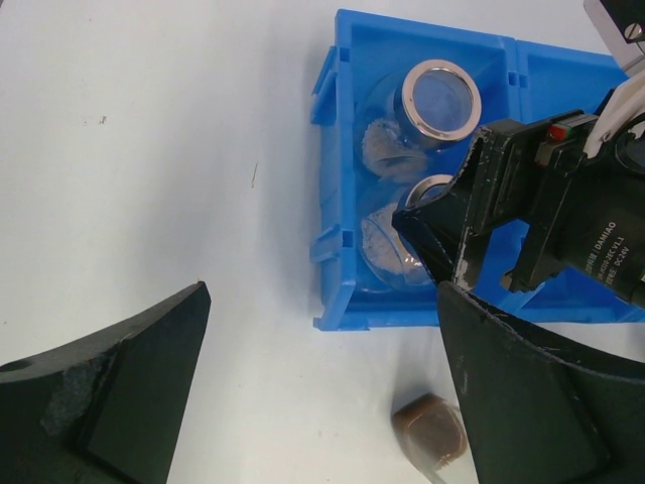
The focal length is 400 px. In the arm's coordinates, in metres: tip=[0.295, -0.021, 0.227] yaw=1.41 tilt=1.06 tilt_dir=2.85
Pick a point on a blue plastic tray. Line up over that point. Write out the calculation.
Blue plastic tray: pixel (527, 81)
Where the gripper would land: (269, 302)
Gap right in the picture ≈ 0.196 m
Gap up in the picture ≈ 0.176 m
Picture right, in the arm's axes = (cos(yaw), sin(yaw)) = (cos(1.41), sin(1.41)) = (0.160, 0.987)
Picture up, in the arm's axes = (-sin(yaw), cos(yaw)) = (-0.987, 0.160)
Move = gap right · picture right + gap up · picture up = 0.196 · (0.160, 0.987) + 0.176 · (-0.987, 0.160) = (-0.142, 0.222) m
New position = tip + move = (0.295, -0.021) + (-0.142, 0.222) = (0.153, 0.201) m
Length of the move = √((-0.142)² + 0.222²) = 0.264 m
Lined up before moving (within 0.02 m)? 0.264 ≥ 0.02, so no
